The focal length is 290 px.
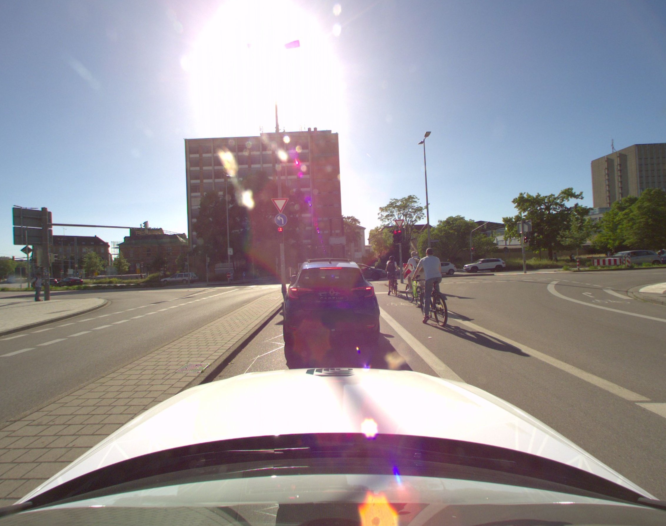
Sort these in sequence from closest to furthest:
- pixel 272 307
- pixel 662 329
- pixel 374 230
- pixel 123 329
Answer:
1. pixel 662 329
2. pixel 123 329
3. pixel 272 307
4. pixel 374 230

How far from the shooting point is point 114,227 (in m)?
23.3

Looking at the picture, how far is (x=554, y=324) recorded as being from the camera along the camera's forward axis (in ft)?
22.0

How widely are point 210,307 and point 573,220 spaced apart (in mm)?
51052

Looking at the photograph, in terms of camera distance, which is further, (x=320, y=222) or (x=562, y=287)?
(x=320, y=222)

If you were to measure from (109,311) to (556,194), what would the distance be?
196 feet

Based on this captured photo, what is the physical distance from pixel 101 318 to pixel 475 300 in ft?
42.2

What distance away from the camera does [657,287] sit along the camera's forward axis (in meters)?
11.6

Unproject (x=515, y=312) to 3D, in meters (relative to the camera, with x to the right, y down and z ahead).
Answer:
(5.17, 1.37, 8.29)

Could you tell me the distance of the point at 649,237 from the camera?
156ft

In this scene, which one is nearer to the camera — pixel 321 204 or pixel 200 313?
pixel 200 313

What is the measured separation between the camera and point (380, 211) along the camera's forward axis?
69.3 meters

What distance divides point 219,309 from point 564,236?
50.0m

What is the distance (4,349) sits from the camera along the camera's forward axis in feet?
19.3

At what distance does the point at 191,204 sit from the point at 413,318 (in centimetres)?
8385

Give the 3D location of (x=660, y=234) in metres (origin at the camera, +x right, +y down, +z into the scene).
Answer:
(53.89, -4.72, 48.67)

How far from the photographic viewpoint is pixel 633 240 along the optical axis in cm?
4905

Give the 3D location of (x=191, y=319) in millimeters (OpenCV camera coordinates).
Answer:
(-4079, 1586, 8096)

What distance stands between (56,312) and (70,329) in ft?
18.6

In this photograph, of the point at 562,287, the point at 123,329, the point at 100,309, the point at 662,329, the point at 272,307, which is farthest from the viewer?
the point at 562,287

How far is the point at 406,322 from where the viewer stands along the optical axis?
712 cm

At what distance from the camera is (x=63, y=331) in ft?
24.5

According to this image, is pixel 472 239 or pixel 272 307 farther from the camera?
pixel 472 239
